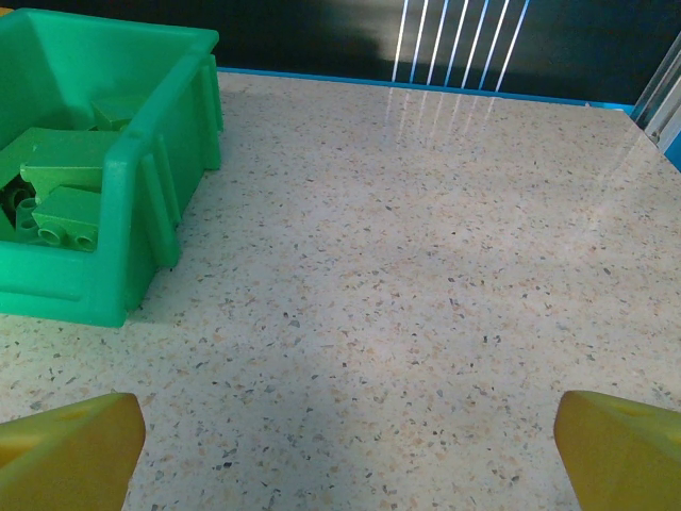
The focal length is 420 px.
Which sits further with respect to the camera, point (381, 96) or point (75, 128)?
point (381, 96)

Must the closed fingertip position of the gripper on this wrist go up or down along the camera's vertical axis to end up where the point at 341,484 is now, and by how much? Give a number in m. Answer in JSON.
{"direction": "down", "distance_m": 0.050}

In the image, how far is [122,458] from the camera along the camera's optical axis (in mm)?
86

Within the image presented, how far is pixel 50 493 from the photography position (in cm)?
6.6

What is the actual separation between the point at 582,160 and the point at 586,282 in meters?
0.144

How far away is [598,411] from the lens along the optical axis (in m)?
0.079

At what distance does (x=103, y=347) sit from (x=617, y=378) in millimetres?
240

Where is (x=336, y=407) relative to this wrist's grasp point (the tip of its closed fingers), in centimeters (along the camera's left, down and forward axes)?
(0.4, 2.8, 8.4)

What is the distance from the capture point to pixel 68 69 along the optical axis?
10.32 inches

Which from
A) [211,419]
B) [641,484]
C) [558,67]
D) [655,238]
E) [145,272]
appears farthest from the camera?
[558,67]

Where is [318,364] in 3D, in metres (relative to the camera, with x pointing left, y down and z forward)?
(0.011, 0.048, 0.190)

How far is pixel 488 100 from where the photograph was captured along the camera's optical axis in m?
0.395

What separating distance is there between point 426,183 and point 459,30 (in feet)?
0.659

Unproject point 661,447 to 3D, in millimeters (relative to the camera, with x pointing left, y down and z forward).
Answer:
(-50, 30, 65)

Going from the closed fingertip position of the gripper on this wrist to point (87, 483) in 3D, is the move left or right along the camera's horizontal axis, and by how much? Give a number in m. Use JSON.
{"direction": "left", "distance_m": 0.048}

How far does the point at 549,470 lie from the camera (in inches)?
6.52

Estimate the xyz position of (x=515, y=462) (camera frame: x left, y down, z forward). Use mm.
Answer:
(-70, 82, 167)

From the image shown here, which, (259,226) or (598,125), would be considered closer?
(259,226)

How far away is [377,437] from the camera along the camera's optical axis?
169 mm

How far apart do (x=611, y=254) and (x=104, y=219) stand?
27.8 cm

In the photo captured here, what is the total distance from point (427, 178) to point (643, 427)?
24.4cm

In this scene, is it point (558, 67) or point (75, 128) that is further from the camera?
point (558, 67)

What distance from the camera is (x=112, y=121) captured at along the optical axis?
21.1 cm

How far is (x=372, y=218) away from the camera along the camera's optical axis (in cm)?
26.4

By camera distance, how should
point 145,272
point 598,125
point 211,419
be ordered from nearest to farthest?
point 211,419 < point 145,272 < point 598,125

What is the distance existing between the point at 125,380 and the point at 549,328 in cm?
20.5

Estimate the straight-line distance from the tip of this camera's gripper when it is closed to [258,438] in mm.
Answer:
88
